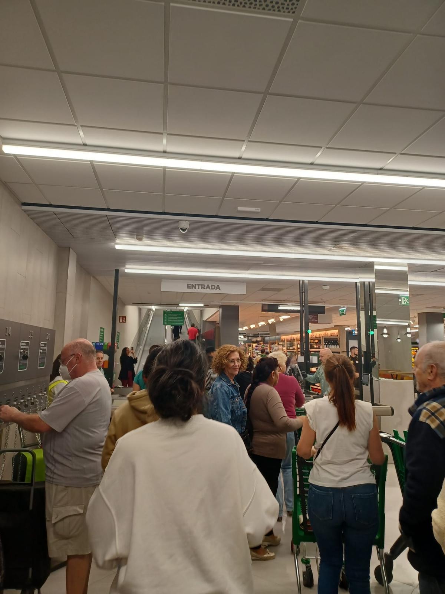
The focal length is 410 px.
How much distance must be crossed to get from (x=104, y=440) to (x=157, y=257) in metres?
5.96

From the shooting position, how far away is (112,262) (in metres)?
8.73

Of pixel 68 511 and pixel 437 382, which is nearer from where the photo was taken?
pixel 437 382

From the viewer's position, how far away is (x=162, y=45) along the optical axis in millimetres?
2629

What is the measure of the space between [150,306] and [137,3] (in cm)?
1440

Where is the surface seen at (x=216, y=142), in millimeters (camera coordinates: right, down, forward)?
(-54, -1442, 3822)

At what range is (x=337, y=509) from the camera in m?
2.24

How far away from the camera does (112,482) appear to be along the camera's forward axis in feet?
3.89

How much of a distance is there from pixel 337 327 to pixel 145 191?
2032 centimetres

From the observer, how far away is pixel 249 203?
5227mm

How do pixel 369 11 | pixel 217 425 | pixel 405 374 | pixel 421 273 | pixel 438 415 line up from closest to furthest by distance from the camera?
pixel 217 425 < pixel 438 415 < pixel 369 11 < pixel 405 374 < pixel 421 273

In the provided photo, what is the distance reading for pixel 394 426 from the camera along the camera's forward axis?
267 inches

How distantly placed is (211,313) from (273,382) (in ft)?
49.1

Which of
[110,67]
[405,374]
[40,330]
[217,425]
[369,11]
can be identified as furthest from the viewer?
[405,374]

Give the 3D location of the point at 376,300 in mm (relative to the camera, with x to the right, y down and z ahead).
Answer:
(3007, 76, 8008)

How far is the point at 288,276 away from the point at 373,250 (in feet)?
8.90

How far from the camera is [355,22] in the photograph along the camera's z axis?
96.2 inches

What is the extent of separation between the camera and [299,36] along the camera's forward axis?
2537 mm

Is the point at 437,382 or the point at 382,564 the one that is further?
the point at 382,564

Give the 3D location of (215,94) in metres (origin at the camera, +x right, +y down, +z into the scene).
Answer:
(-0.05, -1.54, 3.12)

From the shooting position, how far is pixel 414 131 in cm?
358

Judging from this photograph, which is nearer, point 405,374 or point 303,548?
point 303,548

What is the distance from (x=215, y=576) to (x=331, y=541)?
138 cm
